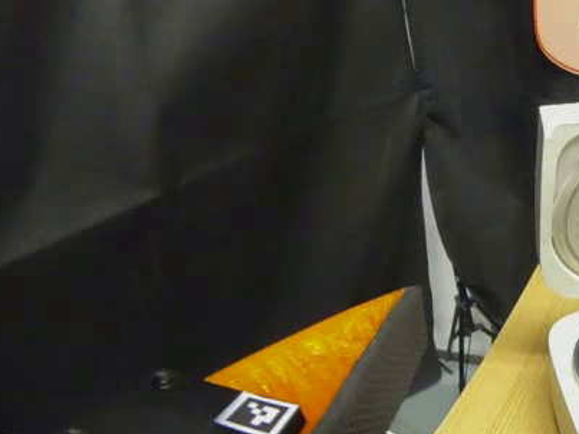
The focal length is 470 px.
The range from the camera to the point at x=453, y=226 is 42.9 in.
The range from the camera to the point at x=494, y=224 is 40.4 in.
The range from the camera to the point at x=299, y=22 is 28.5 in.
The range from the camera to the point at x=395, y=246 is 39.6 in.
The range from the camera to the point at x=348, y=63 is 32.5 in.
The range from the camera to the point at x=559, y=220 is 14.4 in.
